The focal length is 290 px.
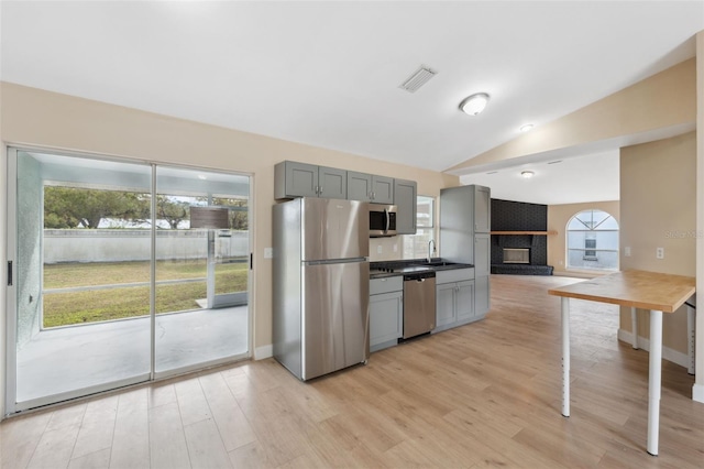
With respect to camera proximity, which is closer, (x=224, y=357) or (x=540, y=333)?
(x=224, y=357)

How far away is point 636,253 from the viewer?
3.58 metres

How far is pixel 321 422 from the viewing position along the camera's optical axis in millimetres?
2186

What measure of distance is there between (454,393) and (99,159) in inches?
146

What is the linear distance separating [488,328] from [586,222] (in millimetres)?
7782

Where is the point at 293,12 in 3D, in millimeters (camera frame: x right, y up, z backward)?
(-397, 1497, -1992)

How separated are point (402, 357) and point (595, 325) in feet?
11.0

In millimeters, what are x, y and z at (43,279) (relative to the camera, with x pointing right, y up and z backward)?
(-2638, -381, -2521)

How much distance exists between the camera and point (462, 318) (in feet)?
14.5

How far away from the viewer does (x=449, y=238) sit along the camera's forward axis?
4.99m

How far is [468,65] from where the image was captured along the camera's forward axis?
8.80ft

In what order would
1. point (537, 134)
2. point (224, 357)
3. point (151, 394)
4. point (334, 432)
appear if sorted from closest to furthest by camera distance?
point (334, 432) < point (151, 394) < point (224, 357) < point (537, 134)

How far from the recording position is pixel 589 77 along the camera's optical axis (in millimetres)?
3008

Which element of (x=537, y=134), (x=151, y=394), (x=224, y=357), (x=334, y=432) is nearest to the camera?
(x=334, y=432)

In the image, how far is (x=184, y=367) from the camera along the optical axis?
116 inches

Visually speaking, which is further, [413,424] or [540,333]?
[540,333]

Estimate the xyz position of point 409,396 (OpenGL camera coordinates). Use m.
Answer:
(0.49, -1.39, -2.52)

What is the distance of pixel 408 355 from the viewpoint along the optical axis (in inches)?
134

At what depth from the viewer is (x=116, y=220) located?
2.74m

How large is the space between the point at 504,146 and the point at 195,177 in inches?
162

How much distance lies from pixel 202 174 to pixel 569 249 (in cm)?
1108

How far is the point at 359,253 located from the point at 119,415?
7.79 feet

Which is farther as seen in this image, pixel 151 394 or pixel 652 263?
pixel 652 263
